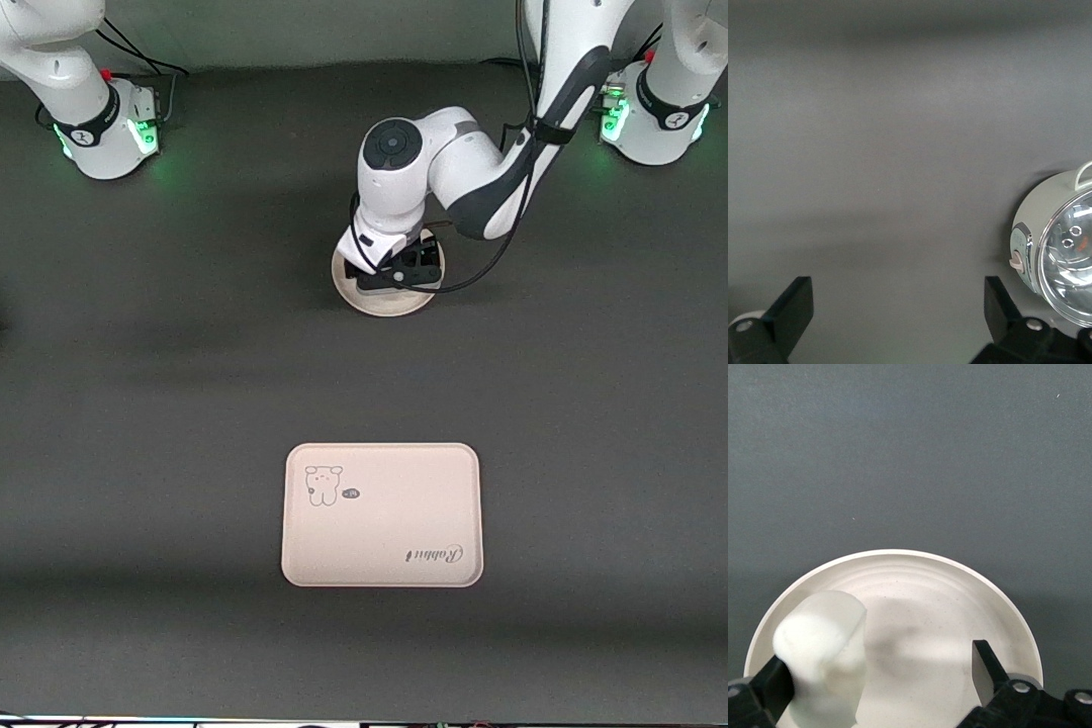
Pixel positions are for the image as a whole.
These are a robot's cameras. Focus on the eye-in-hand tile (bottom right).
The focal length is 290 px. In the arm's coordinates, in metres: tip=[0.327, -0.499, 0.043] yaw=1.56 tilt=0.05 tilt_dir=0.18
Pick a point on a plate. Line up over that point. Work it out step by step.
Plate: at (964, 591)
Spot straight below the gripper: (891, 625)
Error right in the image ≈ 0.053 m
Error up in the image ≈ 0.025 m
Image right, in the arm's axes = (cos(yaw), sin(yaw)) = (cos(1.56), sin(1.56)) = (0.011, 1.000)
Image up, in the arm's axes = (-sin(yaw), cos(yaw)) = (-1.000, 0.011)
Move = error right × image right + error up × image up = 0.053 × (0.011, 1.000) + 0.025 × (-1.000, 0.011) = (-0.024, 0.053) m
Goal = tip + move = (0.327, -0.499) + (-0.024, 0.053) = (0.303, -0.446) m
Distance to move = √((-0.024)² + 0.053²) = 0.058 m
Lined up to begin with (within 0.02 m)? 0.058 ≥ 0.02, so no
